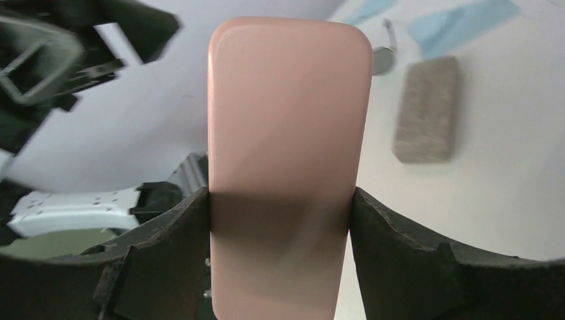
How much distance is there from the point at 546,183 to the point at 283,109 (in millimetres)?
313

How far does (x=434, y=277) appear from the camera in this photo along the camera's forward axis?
0.066m

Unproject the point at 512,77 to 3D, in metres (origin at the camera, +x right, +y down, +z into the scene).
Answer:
(0.290, -0.106, 0.362)

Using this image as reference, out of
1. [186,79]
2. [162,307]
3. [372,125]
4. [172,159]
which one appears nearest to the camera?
[162,307]

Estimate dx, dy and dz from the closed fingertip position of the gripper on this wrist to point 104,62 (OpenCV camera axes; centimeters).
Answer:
(-18.3, -11.8, 14.2)

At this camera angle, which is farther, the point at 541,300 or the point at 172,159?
the point at 172,159

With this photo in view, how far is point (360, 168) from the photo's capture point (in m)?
0.432

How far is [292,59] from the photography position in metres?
0.107

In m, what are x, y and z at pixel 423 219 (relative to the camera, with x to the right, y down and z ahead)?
(0.163, 0.069, 0.336)

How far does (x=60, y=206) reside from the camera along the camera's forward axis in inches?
18.66

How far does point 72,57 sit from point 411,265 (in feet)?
0.798

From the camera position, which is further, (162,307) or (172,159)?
(172,159)

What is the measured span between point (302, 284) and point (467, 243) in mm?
243

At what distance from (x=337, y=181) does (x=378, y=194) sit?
0.951 feet

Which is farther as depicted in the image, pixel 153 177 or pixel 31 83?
pixel 153 177

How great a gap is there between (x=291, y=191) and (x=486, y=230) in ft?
0.890

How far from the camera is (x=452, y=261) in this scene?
6.1 cm

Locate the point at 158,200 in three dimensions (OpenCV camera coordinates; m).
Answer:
(-0.218, 0.069, 0.490)

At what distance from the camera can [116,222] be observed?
1.580ft

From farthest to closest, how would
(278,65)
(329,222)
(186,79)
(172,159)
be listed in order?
(172,159), (186,79), (329,222), (278,65)

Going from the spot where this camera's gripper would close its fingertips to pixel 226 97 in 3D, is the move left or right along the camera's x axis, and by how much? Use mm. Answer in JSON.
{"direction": "left", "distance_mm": 21}

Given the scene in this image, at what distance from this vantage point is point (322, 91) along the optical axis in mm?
110

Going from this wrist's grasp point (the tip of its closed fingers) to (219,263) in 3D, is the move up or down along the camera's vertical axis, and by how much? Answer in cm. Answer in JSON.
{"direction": "down", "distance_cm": 3.1}

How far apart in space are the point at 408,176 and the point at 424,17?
33.4 centimetres

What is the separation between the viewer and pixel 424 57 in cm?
47.1

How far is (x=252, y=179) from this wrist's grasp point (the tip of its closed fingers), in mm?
31

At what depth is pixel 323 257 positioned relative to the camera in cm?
13.3
